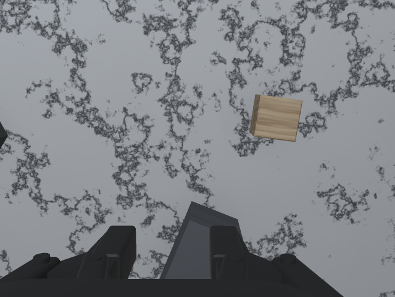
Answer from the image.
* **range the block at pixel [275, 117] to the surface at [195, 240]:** 0.126 m
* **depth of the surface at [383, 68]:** 0.346 m
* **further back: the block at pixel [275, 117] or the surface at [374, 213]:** the surface at [374, 213]
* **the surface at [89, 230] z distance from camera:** 0.376 m
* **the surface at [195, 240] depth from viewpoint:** 0.315 m
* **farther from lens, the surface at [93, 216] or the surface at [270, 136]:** the surface at [93, 216]
